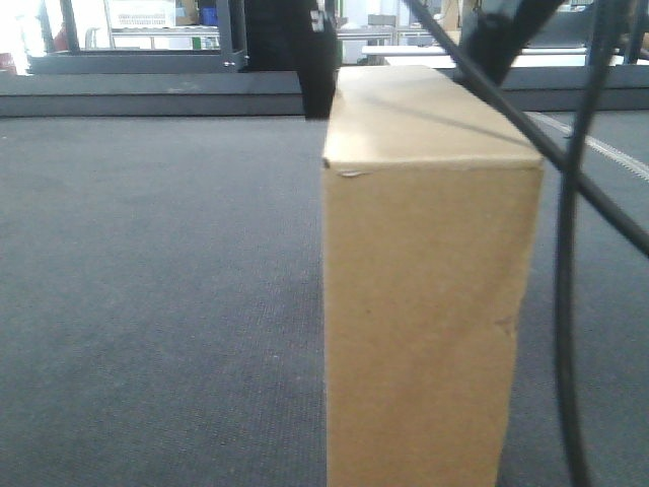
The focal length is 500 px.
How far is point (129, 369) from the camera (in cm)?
29.1
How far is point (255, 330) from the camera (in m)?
0.328
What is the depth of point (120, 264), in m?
0.424
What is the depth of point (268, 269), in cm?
40.8
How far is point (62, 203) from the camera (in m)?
0.569
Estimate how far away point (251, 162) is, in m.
0.707
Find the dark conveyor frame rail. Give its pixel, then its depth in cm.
(241, 92), 94.9 cm
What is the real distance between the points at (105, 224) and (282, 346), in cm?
29.5
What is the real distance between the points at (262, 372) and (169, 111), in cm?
81.3
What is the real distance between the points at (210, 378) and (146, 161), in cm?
51.0
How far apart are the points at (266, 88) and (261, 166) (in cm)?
31.9
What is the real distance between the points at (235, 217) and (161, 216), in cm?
7.8
